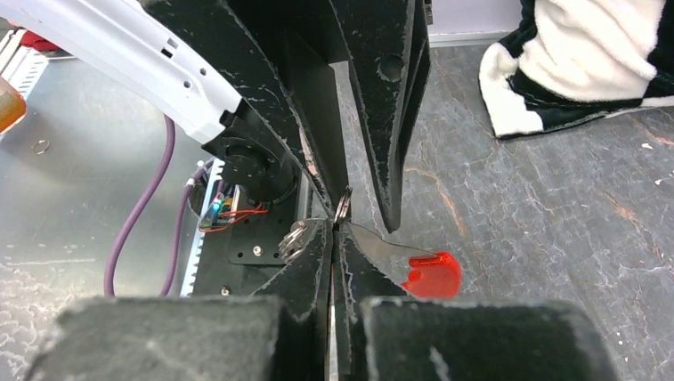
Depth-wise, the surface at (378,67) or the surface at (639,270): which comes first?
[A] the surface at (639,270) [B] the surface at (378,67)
B
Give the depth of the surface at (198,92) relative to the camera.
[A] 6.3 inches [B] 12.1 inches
B
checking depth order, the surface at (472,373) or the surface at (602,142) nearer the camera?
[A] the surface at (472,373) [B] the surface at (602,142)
A
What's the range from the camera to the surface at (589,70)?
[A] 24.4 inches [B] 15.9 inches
B
